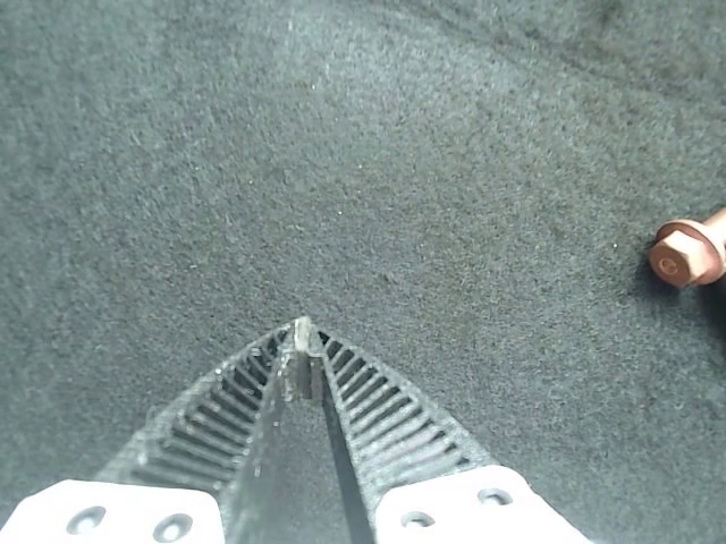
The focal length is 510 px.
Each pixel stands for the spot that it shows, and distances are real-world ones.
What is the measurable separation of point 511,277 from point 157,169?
0.321 ft

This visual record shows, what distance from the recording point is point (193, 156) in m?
0.135

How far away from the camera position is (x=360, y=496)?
0.260ft

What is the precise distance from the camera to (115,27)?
0.139 meters

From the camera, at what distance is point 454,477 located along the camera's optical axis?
0.257ft

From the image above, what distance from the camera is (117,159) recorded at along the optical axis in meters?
0.134

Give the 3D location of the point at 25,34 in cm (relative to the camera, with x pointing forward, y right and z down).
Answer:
(13.7, -8.7, -6.2)

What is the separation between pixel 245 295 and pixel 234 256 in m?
0.010

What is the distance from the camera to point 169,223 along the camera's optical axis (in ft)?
0.434

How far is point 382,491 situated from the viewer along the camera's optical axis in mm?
77

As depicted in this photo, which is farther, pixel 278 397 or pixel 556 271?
pixel 556 271

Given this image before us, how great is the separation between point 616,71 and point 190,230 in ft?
0.429

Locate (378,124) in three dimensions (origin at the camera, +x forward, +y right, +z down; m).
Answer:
(0.141, 0.007, -0.039)

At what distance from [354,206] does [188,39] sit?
64 mm

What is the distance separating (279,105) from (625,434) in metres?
0.128

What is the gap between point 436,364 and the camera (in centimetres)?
13.5

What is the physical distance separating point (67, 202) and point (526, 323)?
12.4 cm

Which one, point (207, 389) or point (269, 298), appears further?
point (269, 298)

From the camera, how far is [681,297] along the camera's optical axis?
145mm

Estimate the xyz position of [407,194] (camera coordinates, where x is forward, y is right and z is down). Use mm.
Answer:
(139, 15, -19)
